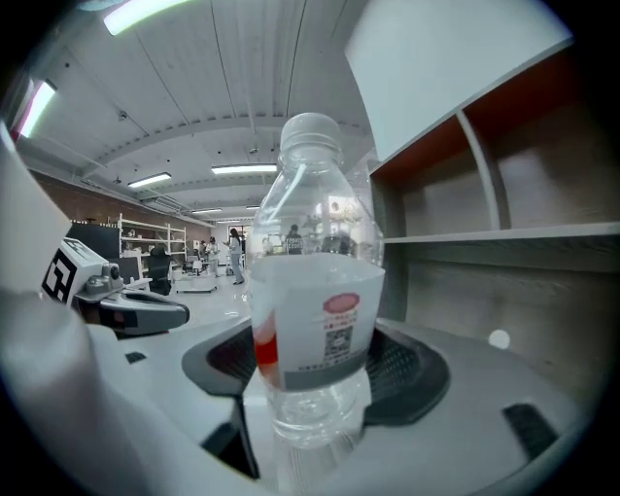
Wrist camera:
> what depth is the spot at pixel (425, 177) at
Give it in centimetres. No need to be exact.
33 centimetres
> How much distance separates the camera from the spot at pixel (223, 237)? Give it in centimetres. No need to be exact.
490 centimetres
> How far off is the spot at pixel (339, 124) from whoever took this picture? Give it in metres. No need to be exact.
1.79 metres
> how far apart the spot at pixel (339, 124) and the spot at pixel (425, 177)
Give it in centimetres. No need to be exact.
220 centimetres
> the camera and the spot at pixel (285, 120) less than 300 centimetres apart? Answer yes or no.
yes
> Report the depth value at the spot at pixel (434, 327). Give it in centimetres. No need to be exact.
31 centimetres
